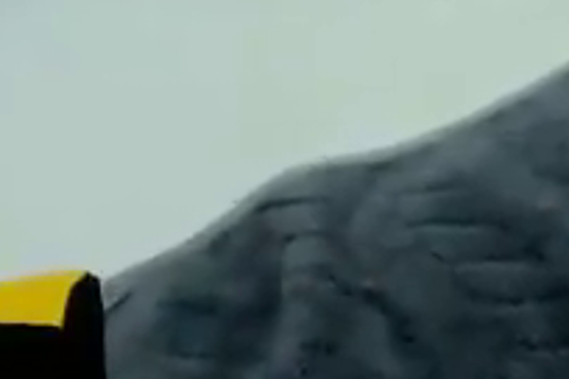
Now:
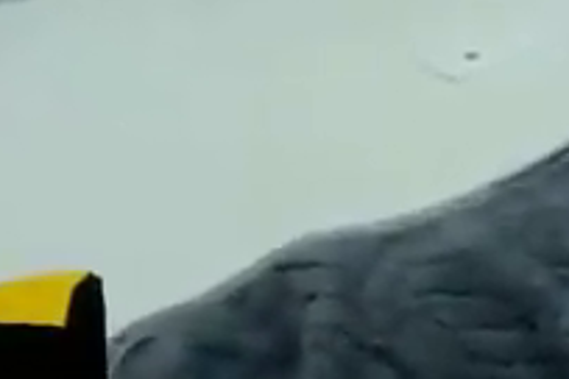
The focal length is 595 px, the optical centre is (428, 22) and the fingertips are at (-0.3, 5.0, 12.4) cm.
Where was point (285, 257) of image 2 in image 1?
[268, 195]
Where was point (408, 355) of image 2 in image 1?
[402, 298]
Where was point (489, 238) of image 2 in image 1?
[491, 157]
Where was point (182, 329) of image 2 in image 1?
[159, 284]
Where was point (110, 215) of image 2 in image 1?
[107, 178]
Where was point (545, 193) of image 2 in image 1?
[552, 103]
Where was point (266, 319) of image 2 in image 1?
[246, 265]
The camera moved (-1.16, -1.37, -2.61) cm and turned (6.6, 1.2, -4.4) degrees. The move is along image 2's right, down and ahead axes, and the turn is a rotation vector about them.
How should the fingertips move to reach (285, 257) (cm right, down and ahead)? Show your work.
Same point in image 1: (268, 195)
Lens distortion: noticeable, but triangulation still works here
Without the rotation = (268, 195) rotated by (-6.6, -1.2, 4.4) degrees = (232, 259)
Disparity in x = 232 − 285 = -53 px
Pixels from centre = 232 − 428 = -196 px
Depth = (focal length × move right − pixels from centre × move ahead) / disparity = (595 × (-1.16) − (-196) × (-2.61)) / (-53) = (-690.2 − 511.56) / (-53) = -1201.76 / (-53) = 22.7 cm
Right of the camera ≈ -5.9 cm
Down from the camera ≈ 9.7 cm
Offset = (right, down, depth) − fingertips = (-5.9, 9.7, 22.7) − (-0.3, 5.0, 12.4) = (-5.6, 4.7, 10.3) cm
Between the fingers? no
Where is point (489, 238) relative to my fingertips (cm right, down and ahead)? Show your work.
Same point in image 1: (491, 157)
Lens distortion: too large to triangulate
Depth by eye ≈ 23.5 cm
Right of the camera ≈ 2.6 cm
Down from the camera ≈ 9.0 cm
Offset = (right, down, depth) − fingertips = (2.6, 9.0, 23.5) − (-0.3, 5.0, 12.4) = (2.9, 4.0, 11.1) cm
Between the fingers? no
